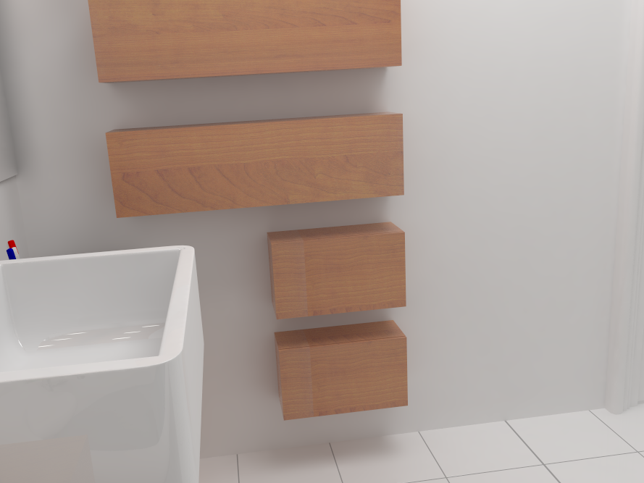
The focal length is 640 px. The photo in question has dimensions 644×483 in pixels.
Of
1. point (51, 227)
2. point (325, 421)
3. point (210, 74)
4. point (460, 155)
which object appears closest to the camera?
point (210, 74)

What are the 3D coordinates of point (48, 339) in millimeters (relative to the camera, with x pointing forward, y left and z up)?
(1387, 599, -214)

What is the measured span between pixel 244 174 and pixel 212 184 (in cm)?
10

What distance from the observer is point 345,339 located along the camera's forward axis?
2.09 m

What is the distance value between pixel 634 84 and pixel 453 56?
0.62 m

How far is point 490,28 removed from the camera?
207cm

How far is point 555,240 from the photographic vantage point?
2.28 m

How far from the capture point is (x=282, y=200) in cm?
192

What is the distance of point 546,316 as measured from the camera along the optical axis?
7.67ft

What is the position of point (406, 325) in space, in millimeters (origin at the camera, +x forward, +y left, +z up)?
(2257, -294, -295)

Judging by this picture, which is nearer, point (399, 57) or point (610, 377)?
point (399, 57)

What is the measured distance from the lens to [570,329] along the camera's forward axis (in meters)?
2.37

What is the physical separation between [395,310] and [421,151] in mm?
551

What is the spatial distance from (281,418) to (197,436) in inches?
52.3

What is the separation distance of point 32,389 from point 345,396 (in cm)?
142

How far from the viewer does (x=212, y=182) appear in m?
1.87

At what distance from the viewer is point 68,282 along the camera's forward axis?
138cm

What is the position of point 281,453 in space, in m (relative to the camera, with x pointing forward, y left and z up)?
(2.26, 0.14, -0.75)

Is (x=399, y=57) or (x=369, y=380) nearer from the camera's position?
(x=399, y=57)

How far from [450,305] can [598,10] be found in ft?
3.54

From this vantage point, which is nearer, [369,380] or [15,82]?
[15,82]

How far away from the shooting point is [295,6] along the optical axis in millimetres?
1801

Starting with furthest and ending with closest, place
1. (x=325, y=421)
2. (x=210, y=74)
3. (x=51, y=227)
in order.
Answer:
(x=325, y=421) > (x=51, y=227) > (x=210, y=74)
